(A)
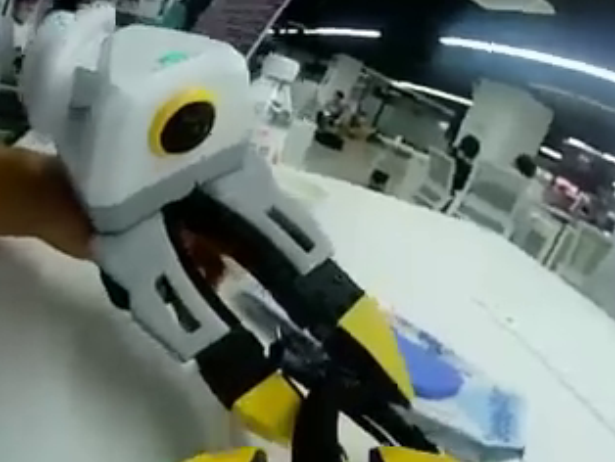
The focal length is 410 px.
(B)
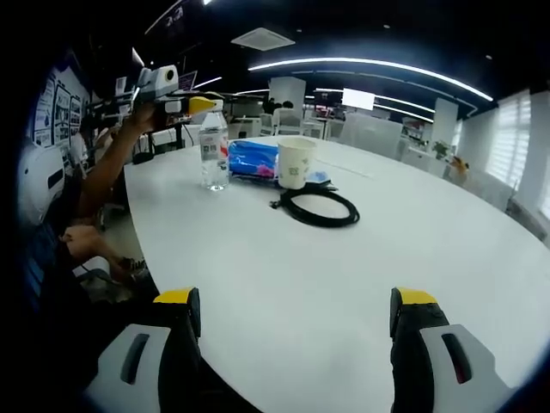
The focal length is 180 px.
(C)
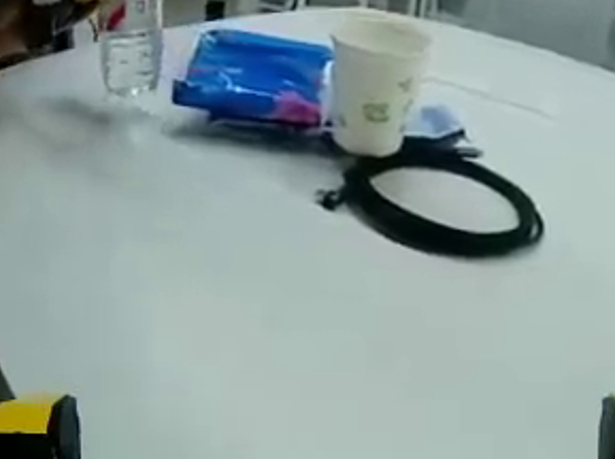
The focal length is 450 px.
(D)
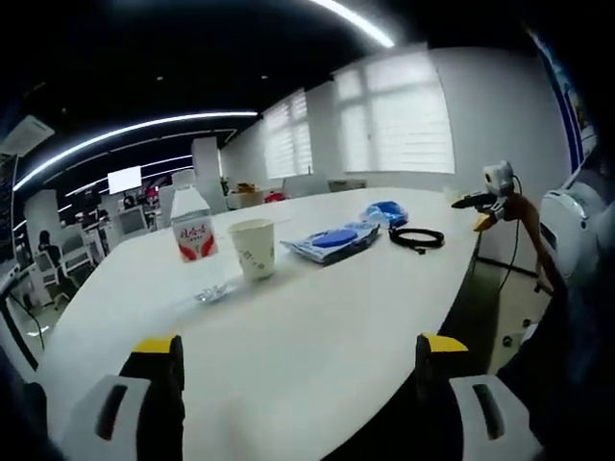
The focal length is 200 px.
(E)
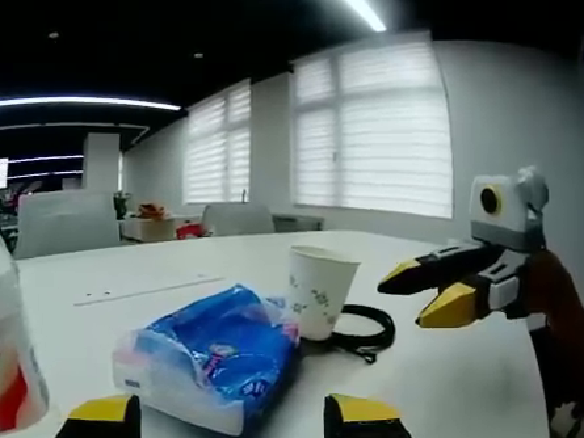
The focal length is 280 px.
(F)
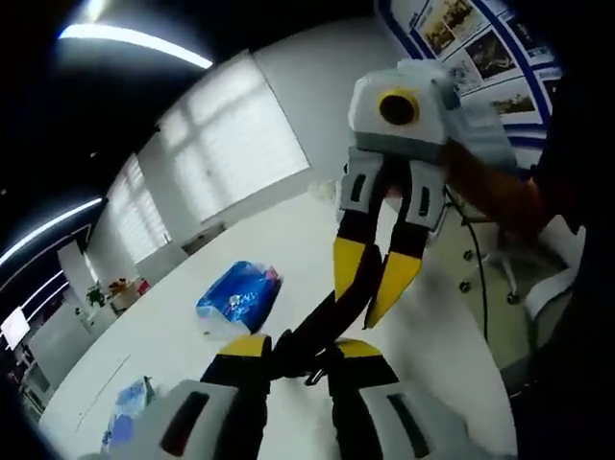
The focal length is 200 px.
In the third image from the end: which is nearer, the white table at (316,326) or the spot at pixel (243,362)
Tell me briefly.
Pretty sure it's the spot at pixel (243,362).

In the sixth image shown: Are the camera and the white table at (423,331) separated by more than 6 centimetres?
Yep.

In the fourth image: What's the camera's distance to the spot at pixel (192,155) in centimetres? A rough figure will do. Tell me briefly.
Roughly 493 centimetres from the viewpoint.

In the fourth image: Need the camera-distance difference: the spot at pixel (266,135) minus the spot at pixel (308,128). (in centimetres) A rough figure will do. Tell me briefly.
Roughly 103 centimetres farther from the camera.

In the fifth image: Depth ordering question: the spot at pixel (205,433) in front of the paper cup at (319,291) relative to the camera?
Yep.

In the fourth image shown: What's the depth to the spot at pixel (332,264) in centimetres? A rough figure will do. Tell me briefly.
33 centimetres, roughly.

